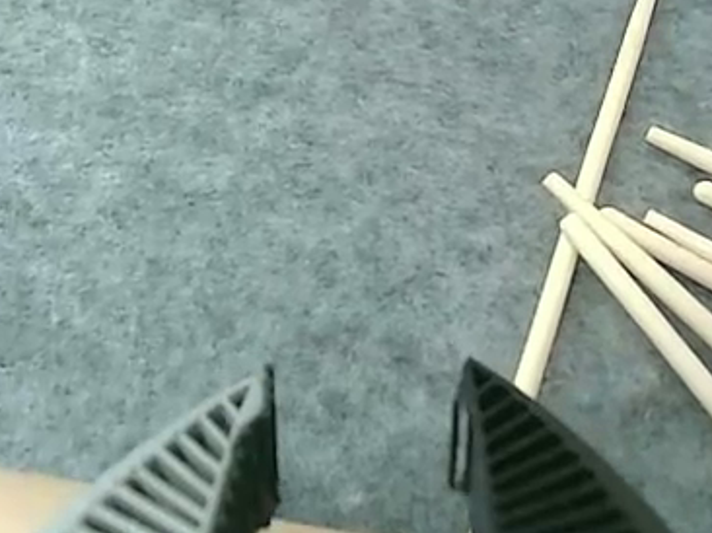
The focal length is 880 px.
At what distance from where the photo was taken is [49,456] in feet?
0.632

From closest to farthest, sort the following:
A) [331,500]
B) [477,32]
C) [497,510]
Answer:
[497,510]
[331,500]
[477,32]

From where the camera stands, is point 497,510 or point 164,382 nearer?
point 497,510

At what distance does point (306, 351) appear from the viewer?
0.666ft

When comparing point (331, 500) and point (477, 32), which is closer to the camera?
point (331, 500)

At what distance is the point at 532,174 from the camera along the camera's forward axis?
0.738 feet

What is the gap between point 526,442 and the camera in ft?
0.374

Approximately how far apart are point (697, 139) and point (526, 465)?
0.150m

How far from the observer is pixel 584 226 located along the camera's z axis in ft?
0.697

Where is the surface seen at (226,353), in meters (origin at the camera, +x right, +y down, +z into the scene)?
(-0.030, 0.020, 0.203)

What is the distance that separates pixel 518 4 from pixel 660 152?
0.199ft

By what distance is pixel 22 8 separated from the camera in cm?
24.9

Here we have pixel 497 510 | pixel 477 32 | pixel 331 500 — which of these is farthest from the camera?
pixel 477 32

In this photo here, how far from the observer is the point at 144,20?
24.8 centimetres

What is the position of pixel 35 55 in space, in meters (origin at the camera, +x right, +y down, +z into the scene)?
(-0.087, -0.058, 0.242)

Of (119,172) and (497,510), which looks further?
(119,172)

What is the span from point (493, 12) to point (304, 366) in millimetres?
118

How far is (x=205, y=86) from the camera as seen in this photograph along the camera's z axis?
0.778 feet

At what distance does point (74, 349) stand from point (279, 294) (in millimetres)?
48

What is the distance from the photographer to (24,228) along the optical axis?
0.712 feet

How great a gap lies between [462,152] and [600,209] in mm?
38

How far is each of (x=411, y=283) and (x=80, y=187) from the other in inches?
3.41

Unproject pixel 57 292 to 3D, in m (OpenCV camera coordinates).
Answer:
(-0.070, 0.006, 0.209)
